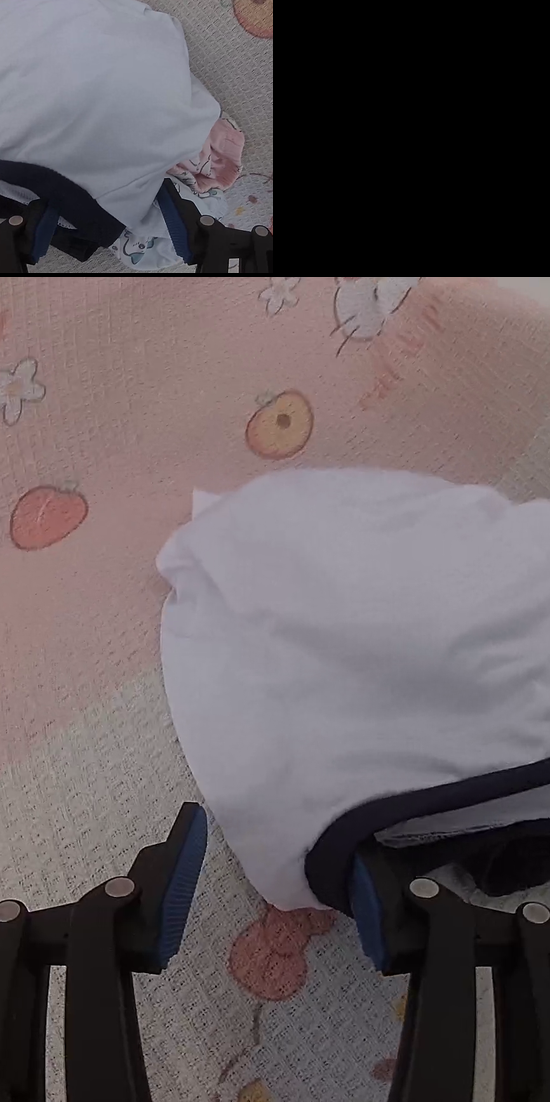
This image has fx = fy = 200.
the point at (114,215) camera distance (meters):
0.102
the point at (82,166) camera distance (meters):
0.104
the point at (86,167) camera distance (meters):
0.104
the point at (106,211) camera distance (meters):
0.101
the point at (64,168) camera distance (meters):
0.103
